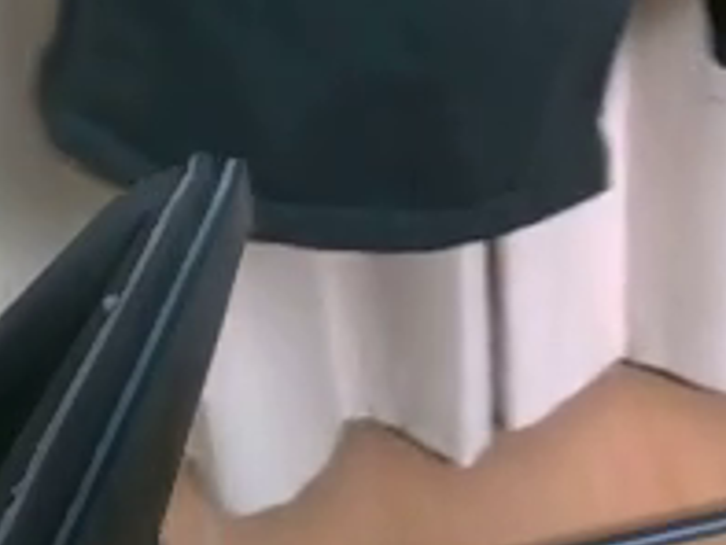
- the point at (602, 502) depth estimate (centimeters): 107.7
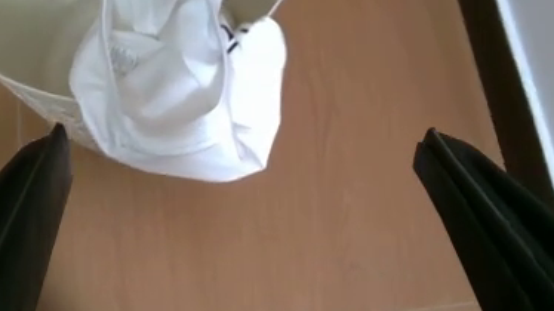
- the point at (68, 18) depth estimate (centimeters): 79.6
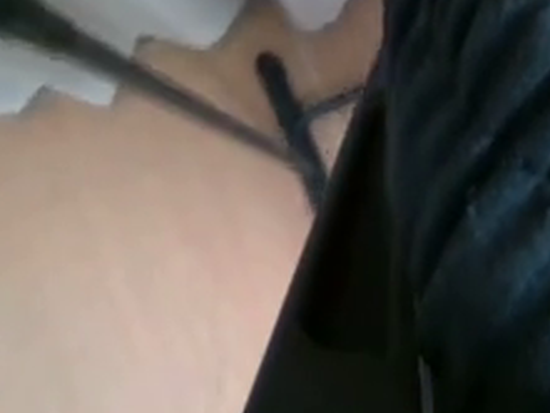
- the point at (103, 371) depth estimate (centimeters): 132.6
